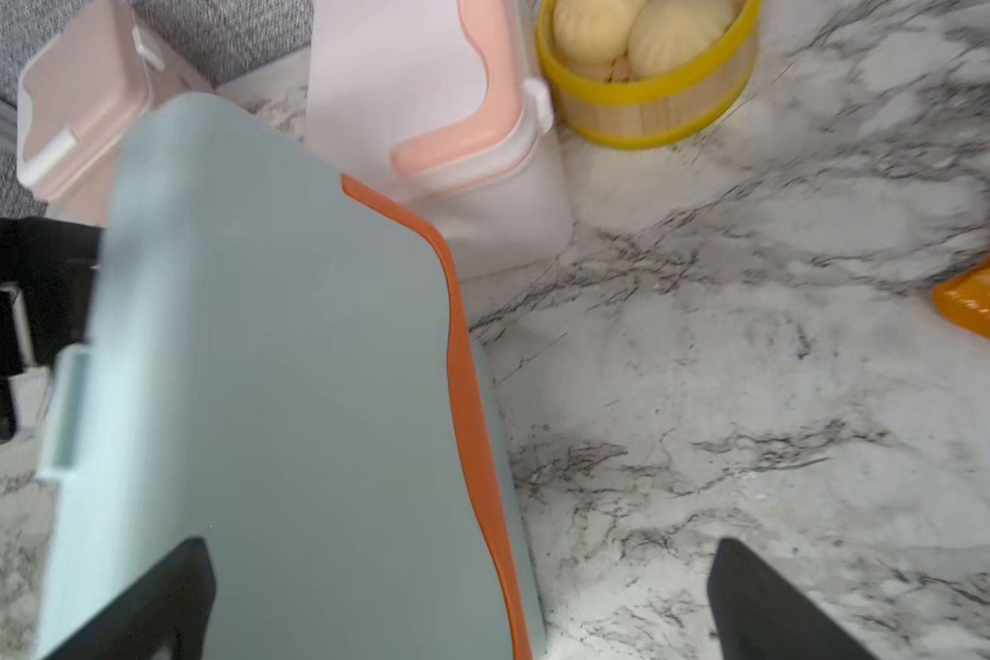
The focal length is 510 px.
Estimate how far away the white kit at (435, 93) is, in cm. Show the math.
Physical size ≈ 16.3 cm
Edge pixels: (305, 117), (538, 75)
Size in pixels = √((538 − 305)² + (117 − 75)²) = 237 px
Depth = focal length × physical size ÷ size in pixels = 510 × 16.3 ÷ 237 = 35.1 cm
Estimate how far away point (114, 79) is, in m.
0.491
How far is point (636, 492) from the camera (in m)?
0.329
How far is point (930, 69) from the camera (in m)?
0.352
